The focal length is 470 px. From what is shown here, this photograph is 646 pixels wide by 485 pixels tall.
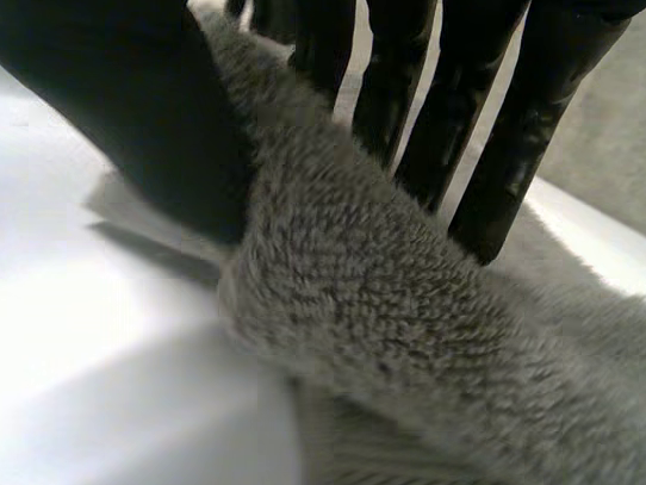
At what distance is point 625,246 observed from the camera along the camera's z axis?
1.710 ft

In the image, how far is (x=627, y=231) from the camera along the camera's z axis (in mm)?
573

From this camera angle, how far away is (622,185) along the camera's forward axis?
0.587m

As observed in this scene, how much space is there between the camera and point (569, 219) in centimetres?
54.0

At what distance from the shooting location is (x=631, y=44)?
22.11 inches

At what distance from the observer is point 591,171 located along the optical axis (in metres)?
0.607

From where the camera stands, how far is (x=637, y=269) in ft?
1.509
